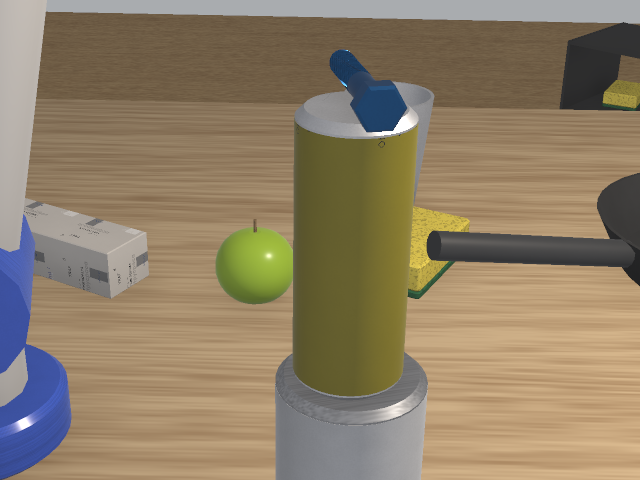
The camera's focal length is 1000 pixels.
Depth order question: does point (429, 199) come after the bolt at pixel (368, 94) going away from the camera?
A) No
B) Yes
B) Yes
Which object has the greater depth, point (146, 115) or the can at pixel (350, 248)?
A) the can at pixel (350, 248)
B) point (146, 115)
B) point (146, 115)
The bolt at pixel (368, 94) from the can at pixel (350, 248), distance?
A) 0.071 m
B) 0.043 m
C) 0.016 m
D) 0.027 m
A) 0.071 m
